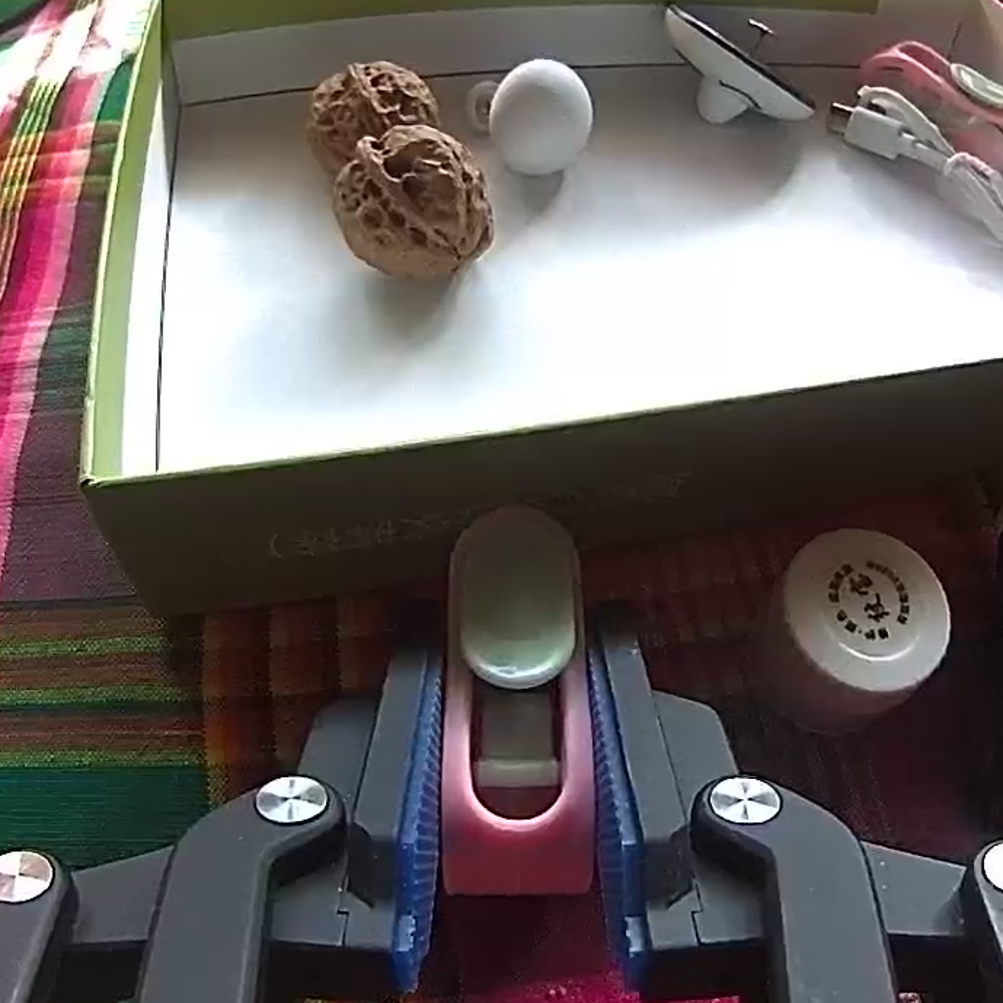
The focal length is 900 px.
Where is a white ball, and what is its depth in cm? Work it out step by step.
Location: (539, 109)
Edges: (514, 67), (569, 167)
Apparent span = sqrt((569 - 514)^2 + (167 - 67)^2) = 114 px
Real span: about 2.5 cm
Distance from the camera = focal length * real span / apparent span = 900 * 2.5 / 114 = 19.7 cm
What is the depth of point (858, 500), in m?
0.149
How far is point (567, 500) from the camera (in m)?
0.125
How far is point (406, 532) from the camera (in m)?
0.122
